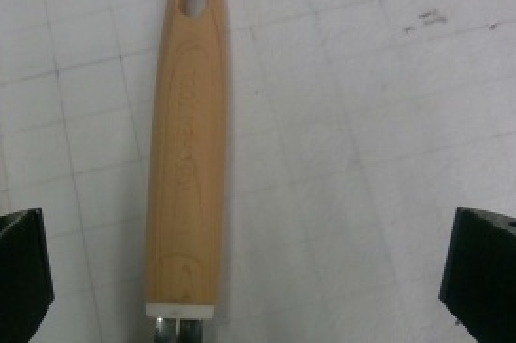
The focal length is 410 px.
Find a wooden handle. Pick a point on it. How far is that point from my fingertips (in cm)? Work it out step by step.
Where the fingertips would meet: at (233, 230), depth ≈ 11.2 cm
Wooden handle: at (188, 135), depth ≈ 12.7 cm
Ahead = object depth − fingertip depth = 12.7 − 11.2 = 1.5 cm
Right of the fingertips ≈ -1.2 cm
Down from the fingertips ≈ -2.8 cm
Distance = √(ahead² + right² + down²) = √(1.5² + (-1.2)² + (-2.8)²) = 3.4 cm
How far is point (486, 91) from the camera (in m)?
0.14
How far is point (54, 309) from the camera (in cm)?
13.5
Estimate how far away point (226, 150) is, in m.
0.14
